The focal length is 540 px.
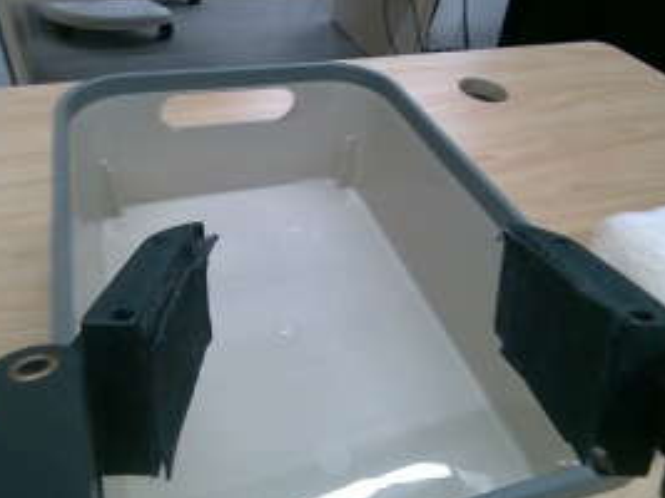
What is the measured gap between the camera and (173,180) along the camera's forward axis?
1.119ft

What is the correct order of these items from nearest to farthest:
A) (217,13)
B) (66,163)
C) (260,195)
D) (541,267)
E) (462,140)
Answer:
(541,267) → (66,163) → (260,195) → (462,140) → (217,13)

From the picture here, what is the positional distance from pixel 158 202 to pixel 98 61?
1.550 m

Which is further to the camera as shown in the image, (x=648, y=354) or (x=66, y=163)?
(x=66, y=163)

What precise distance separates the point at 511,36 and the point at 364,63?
124.9cm

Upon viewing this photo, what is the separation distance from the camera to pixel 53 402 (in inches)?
2.26

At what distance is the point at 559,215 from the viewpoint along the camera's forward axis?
1.330 feet

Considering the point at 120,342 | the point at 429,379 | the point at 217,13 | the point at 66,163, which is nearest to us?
the point at 120,342

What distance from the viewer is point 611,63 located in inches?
24.87

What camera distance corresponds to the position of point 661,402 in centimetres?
7.2

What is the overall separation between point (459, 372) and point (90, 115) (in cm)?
24.2

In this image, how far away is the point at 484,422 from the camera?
268 mm

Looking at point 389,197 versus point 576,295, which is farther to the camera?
point 389,197

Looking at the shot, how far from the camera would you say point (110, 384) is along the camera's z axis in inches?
2.69

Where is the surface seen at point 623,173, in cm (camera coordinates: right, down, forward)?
(24.0, -6.3, 46.1)

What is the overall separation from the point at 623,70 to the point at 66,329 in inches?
25.58

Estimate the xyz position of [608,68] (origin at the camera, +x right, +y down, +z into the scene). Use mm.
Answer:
(310, -204, 622)

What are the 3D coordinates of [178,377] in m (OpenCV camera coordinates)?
(-0.024, 0.020, 0.082)

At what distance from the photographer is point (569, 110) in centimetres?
53.1

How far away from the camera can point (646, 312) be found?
7.3 centimetres

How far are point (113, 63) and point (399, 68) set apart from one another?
1393 millimetres

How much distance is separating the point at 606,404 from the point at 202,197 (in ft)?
1.022

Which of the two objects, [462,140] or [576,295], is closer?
[576,295]
